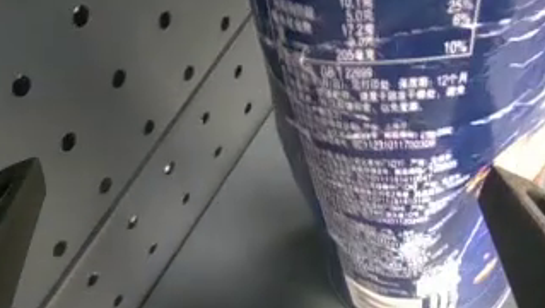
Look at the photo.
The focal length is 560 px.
Find how much deeper the spot at 193,0 is than the can at 405,106 in this image. Measure in centimetres. A rough figure will do. Answer: 8
How far back from the lens is the spot at 175,146 (centimetres)? A rough figure will do. Answer: 20
Quick one: the spot at 224,115 or the spot at 140,151, which is farther out from the camera? Answer: spot at 224,115
